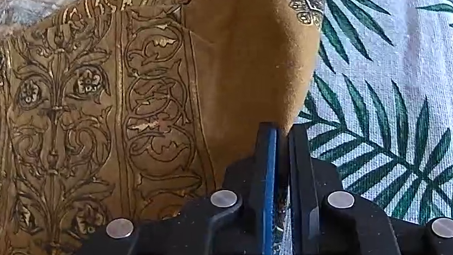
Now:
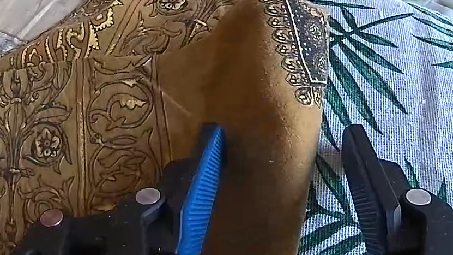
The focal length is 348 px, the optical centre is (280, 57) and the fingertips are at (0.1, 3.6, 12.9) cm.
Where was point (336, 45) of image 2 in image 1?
out of view
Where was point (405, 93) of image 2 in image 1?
[392, 29]
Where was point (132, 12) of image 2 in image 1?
out of view
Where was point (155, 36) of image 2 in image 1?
out of view
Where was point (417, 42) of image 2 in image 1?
out of view
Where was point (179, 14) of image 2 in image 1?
out of view
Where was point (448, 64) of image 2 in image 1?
[430, 8]
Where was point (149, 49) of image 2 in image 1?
[176, 2]
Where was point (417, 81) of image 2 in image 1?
[402, 20]
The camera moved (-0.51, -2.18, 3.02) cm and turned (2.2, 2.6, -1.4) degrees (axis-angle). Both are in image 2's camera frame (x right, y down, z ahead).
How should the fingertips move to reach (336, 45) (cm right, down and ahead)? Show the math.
In image 1: out of view, so can't triangulate
Estimated depth ≈ 16.6 cm
Right of the camera = (x - centre x) × depth / focal length = (336 - 280) × 16.6 / 348 = 2.7 cm
Down from the camera = (y - centre y) × depth / focal length = (45 - 57) × 16.6 / 348 = -0.6 cm
Offset = (right, down, depth) - fingertips = (2.7, -0.6, 16.6) - (0.1, 3.6, 12.9) = (2.6, -4.2, 3.7) cm
Between the fingers? no
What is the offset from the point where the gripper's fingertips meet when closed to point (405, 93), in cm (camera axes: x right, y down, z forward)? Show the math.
In image 1: (392, 29)
Lens distortion: small
Without the rotation = (392, 29) rotated by (-2.2, -2.6, 1.4) degrees = (375, 45)
Disparity in y = 45 - 93 = -48 px
Pixels from centre = 45 - 57 = -12 px
Depth = (focal length × move down - pixels from centre × move ahead) / disparity = (348 × (-2.18) - (-12) × 3.02) / (-48) = (-758.64 - (-36.24)) / (-48) = -722.4 / (-48) = 15.0 cm
Right of the camera ≈ 5.7 cm
Down from the camera ≈ 1.6 cm
Offset = (right, down, depth) - fingertips = (5.7, 1.6, 15.0) - (0.1, 3.6, 12.9) = (5.6, -2.0, 2.1) cm
Between the fingers? no
